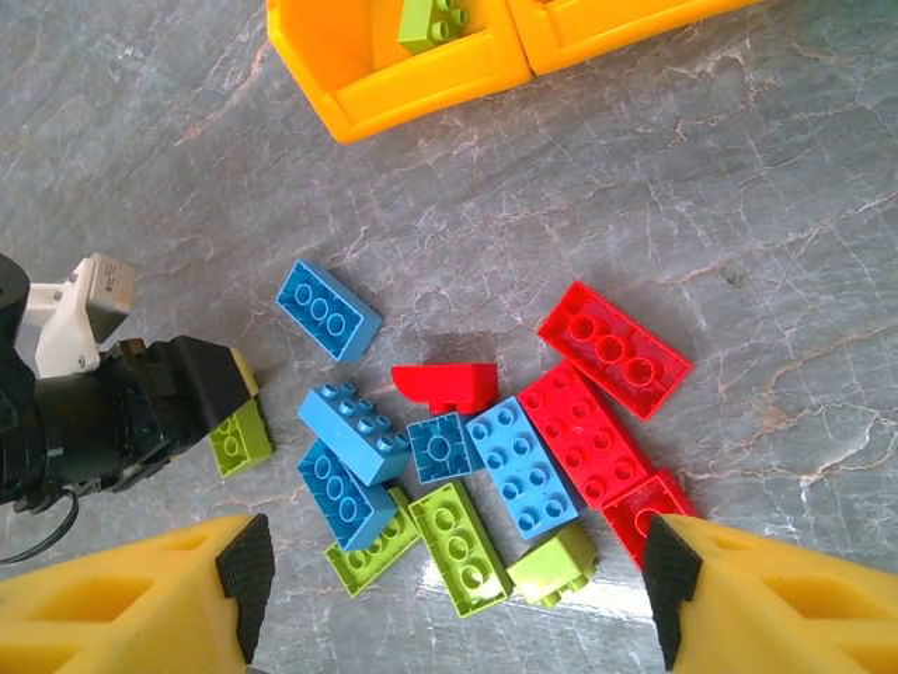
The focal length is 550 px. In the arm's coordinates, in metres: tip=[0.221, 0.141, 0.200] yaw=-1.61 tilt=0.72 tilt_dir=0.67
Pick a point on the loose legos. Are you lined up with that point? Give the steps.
Loose legos: pixel (491, 448)
Where the gripper would land, going straight down: (655, 430)
Gap right in the image ≈ -0.075 m
Gap up in the image ≈ -0.011 m
Image right, in the arm's axes = (cos(yaw), sin(yaw)) = (cos(-1.61), sin(-1.61)) = (-0.039, -0.999)
Image up, in the arm's axes = (-sin(yaw), cos(yaw)) = (0.999, -0.039)
Move = gap right × image right + gap up × image up = -0.075 × (-0.039, -0.999) + (-0.011) × (0.999, -0.039) = (-0.008, 0.075) m
Target = tip + move = (0.221, 0.141) + (-0.008, 0.075) = (0.213, 0.216) m
Length of the move = √((-0.008)² + 0.075²) = 0.075 m
Lined up (within 0.02 m)? 0.075 ≥ 0.02, so no
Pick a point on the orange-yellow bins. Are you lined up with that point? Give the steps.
Orange-yellow bins: pixel (409, 70)
Where the gripper would land, going straight down: (655, 430)
Gap right in the image ≈ -0.105 m
Gap up in the image ≈ 0.180 m
Image right, in the arm's axes = (cos(yaw), sin(yaw)) = (cos(-1.61), sin(-1.61)) = (-0.039, -0.999)
Image up, in the arm's axes = (-sin(yaw), cos(yaw)) = (0.999, -0.039)
Move = gap right × image right + gap up × image up = -0.105 × (-0.039, -0.999) + 0.180 × (0.999, -0.039) = (0.184, 0.098) m
Target = tip + move = (0.221, 0.141) + (0.184, 0.098) = (0.405, 0.239) m
Length of the move = √(0.184² + 0.098²) = 0.208 m
Lined up (within 0.02 m)? 0.208 ≥ 0.02, so no
